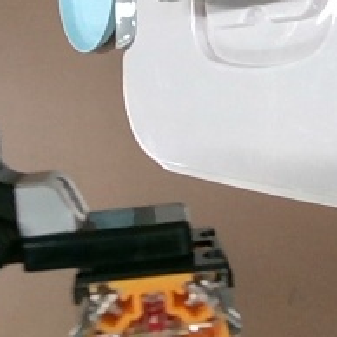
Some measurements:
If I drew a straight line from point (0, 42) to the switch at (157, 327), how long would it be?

1204 millimeters

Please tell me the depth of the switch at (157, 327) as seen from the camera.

193 millimeters

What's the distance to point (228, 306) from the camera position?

194 millimeters

